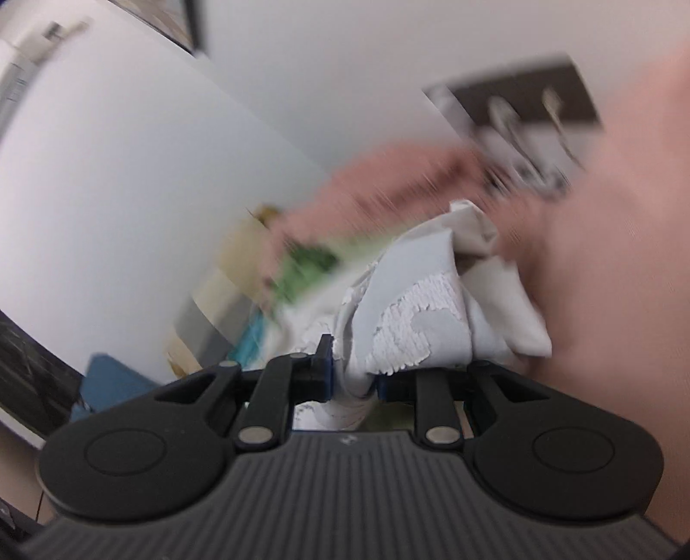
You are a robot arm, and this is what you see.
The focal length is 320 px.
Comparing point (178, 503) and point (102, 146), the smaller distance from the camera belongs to point (178, 503).
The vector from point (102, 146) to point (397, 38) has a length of 1289 mm.
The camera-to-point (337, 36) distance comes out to 403 mm.
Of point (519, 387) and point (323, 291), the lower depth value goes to point (519, 387).
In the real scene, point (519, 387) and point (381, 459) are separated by 47 mm, point to point.
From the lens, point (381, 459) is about 51 mm away.
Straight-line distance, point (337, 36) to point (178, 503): 547 mm.
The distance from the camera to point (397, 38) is 336 mm.
